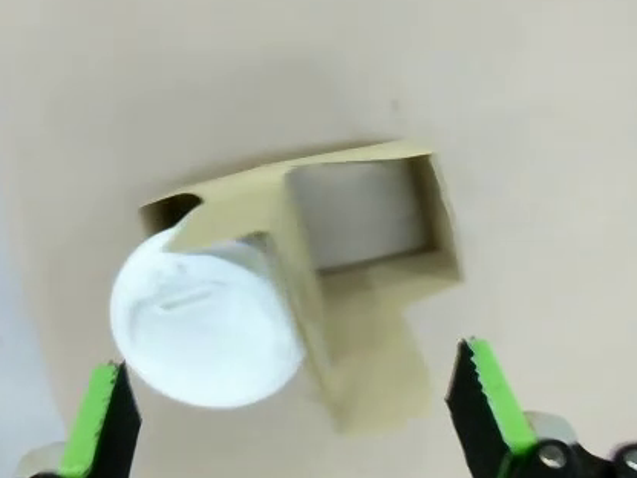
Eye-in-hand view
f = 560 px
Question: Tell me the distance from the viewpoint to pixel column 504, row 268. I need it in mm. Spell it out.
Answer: Four hundred seventeen millimetres

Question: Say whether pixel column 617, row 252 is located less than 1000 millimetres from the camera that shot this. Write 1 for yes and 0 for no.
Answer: 1

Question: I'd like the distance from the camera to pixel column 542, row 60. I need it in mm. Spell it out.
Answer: Three hundred ninety millimetres

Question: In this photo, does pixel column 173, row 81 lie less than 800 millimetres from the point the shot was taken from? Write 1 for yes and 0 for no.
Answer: 1

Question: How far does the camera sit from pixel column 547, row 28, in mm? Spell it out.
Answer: Three hundred eighty-six millimetres

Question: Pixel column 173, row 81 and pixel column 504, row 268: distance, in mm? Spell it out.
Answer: Two hundred eighty-eight millimetres

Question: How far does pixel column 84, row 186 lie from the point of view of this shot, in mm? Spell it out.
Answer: Four hundred two millimetres

